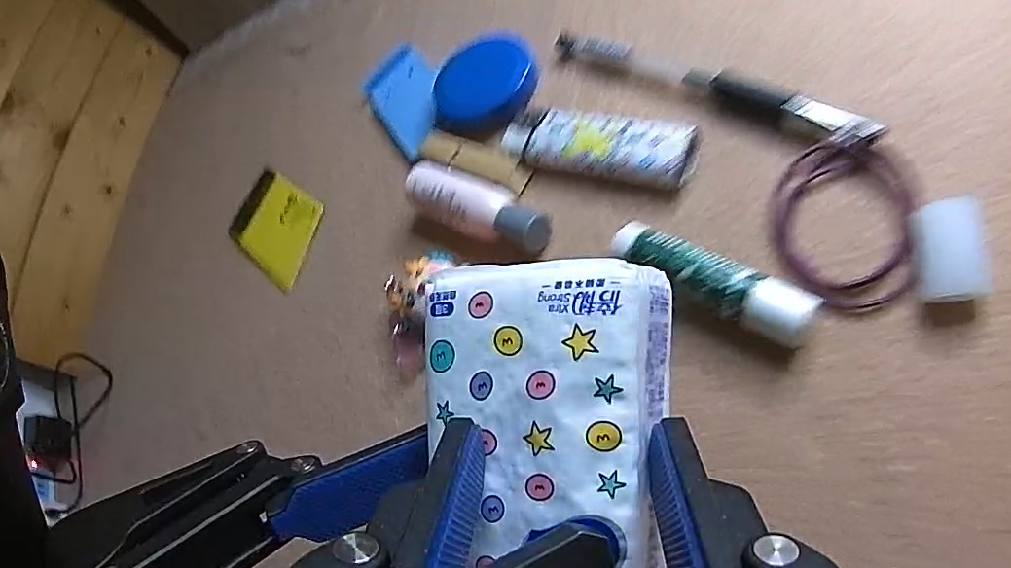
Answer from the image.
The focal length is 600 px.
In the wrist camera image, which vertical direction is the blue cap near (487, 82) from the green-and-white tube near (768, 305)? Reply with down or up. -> up
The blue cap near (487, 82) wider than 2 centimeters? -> yep
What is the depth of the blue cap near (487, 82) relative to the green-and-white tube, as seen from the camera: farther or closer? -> farther
